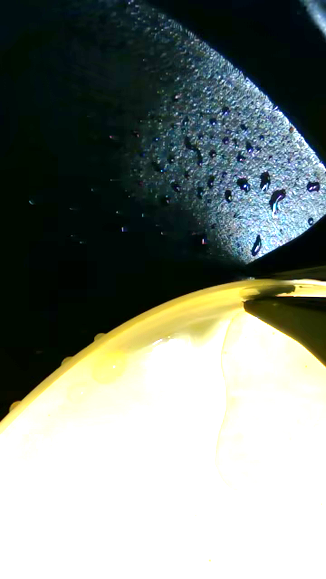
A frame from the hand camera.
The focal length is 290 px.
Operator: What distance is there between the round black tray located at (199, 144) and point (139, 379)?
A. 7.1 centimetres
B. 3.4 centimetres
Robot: A. 7.1 centimetres
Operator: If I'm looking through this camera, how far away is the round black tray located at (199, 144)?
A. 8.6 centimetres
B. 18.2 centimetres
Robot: A. 8.6 centimetres
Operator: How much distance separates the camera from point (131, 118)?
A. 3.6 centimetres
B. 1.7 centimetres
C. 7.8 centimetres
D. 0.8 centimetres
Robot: C. 7.8 centimetres
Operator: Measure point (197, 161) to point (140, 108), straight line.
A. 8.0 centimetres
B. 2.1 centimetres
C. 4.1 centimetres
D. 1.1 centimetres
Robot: B. 2.1 centimetres
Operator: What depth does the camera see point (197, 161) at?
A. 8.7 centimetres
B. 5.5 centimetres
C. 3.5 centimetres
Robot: A. 8.7 centimetres
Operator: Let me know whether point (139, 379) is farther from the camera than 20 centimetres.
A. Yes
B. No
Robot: B. No
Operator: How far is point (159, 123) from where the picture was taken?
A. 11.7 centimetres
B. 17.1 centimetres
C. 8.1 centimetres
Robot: C. 8.1 centimetres
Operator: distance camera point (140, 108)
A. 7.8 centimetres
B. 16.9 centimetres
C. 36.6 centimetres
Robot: A. 7.8 centimetres
